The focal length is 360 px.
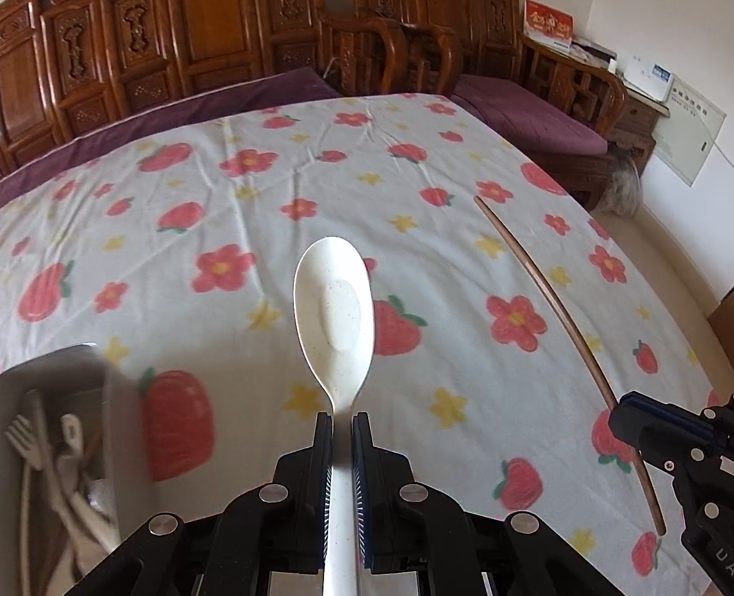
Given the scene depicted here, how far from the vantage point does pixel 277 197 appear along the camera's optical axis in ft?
1.138

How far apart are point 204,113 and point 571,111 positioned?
119.0cm

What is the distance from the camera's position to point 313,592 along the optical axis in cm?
14.2

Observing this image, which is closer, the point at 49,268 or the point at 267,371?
the point at 267,371

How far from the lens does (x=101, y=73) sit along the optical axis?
715mm

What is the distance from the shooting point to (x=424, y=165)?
407mm

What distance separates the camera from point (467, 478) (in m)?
0.190

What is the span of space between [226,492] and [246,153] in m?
0.384

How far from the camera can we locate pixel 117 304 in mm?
251

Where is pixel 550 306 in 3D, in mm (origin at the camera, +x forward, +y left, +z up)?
(282, -160, -4)

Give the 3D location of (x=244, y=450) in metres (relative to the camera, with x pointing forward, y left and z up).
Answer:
(0.191, 0.073, -0.090)

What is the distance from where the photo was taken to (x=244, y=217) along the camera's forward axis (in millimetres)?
323

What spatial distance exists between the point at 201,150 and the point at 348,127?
20.2 centimetres

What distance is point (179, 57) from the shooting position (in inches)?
31.76

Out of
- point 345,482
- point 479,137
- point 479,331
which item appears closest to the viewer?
point 345,482

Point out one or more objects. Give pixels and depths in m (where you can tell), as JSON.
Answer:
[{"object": "flowered cloth", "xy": [285, 202], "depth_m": 0.341}, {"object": "fork", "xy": [21, 440]}, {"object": "white spoon", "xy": [334, 312], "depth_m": 0.142}]

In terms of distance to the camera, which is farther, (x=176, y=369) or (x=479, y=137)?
(x=479, y=137)

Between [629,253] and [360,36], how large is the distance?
1287mm
